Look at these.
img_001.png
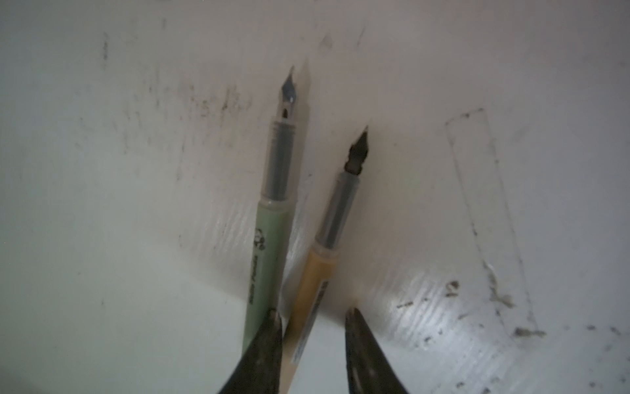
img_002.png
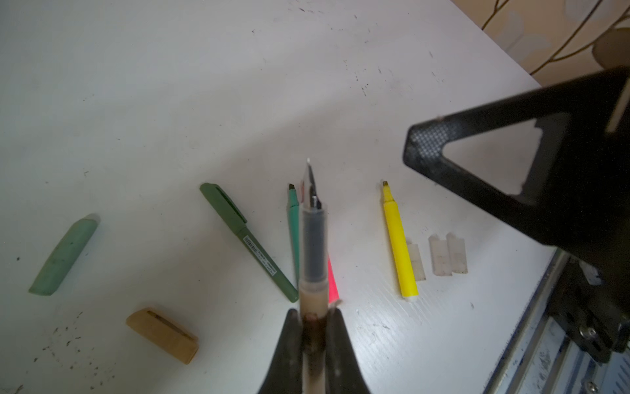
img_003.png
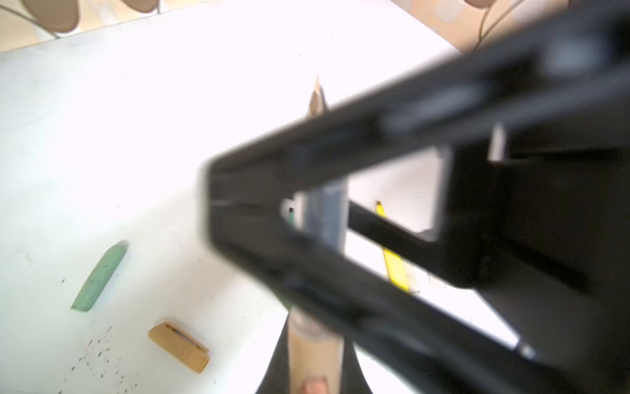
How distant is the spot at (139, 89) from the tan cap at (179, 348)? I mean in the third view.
32.9 cm
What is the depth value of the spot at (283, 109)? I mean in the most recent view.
33.7 cm
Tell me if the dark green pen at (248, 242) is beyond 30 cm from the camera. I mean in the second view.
No
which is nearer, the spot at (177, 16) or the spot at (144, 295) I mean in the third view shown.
The spot at (144, 295)
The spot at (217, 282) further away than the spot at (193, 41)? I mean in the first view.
Yes
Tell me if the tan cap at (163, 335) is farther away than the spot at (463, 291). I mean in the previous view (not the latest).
No
